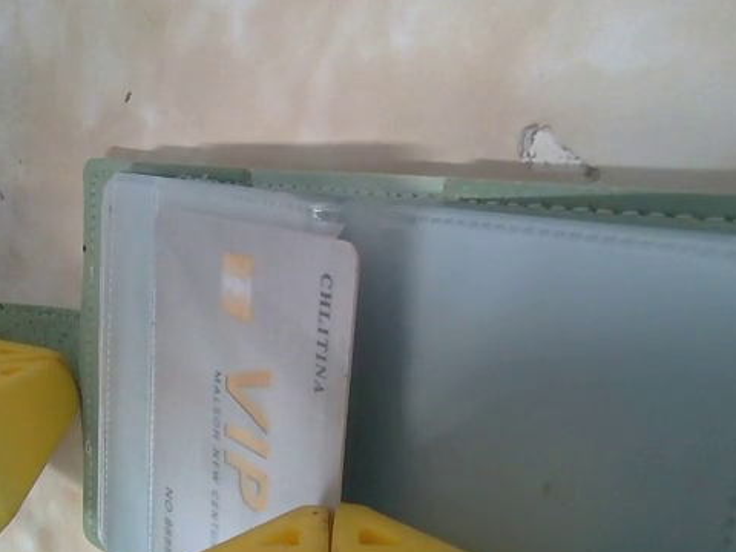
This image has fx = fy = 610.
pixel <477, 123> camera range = 0.093 metres
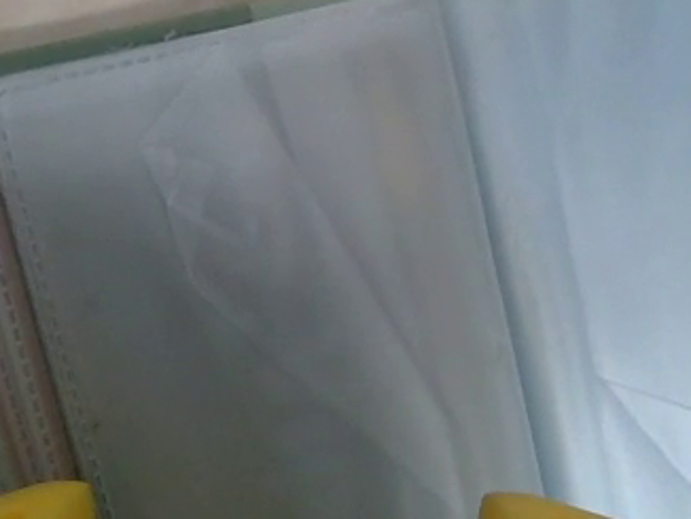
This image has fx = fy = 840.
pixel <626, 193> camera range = 0.121 metres
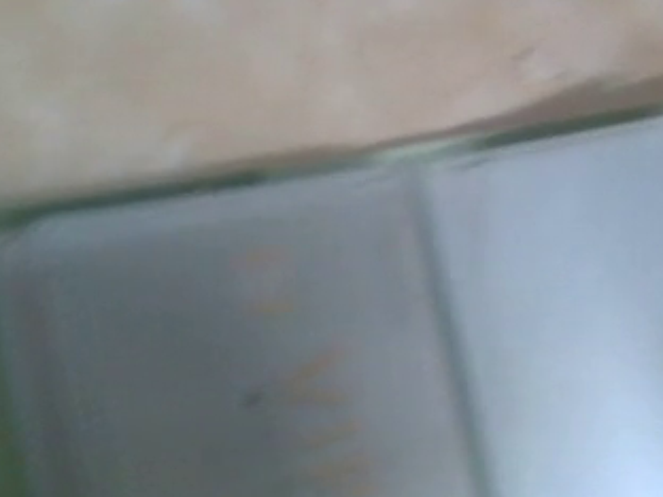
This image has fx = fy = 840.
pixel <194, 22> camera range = 0.155 metres
